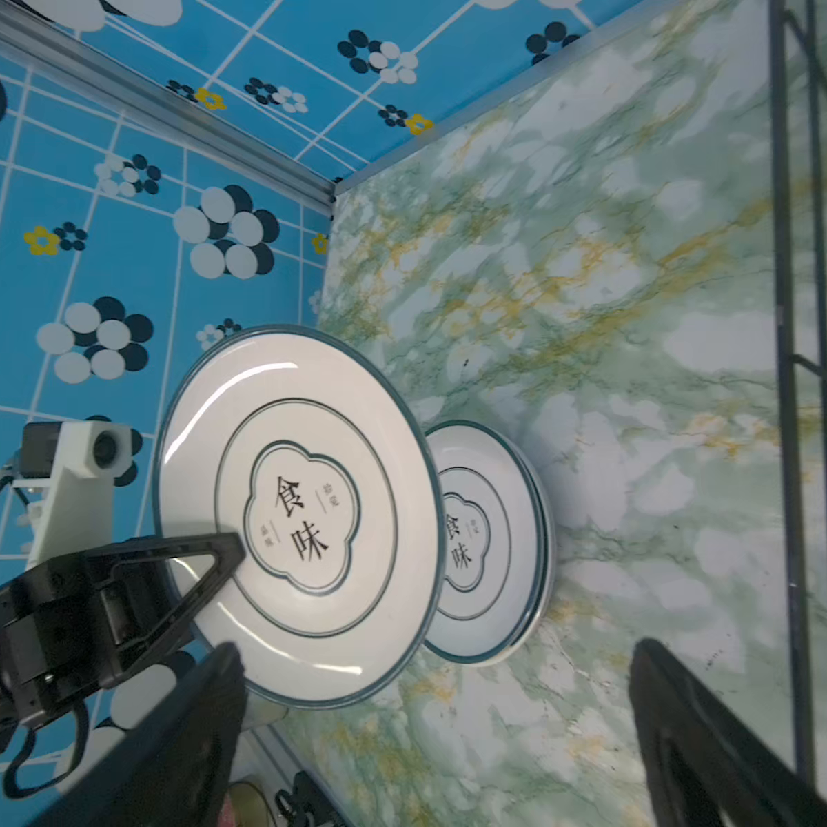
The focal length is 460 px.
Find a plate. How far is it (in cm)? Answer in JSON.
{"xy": [294, 460], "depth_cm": 23.9}
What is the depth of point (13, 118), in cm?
50.1
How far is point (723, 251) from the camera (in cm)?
29.5
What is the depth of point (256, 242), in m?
0.67
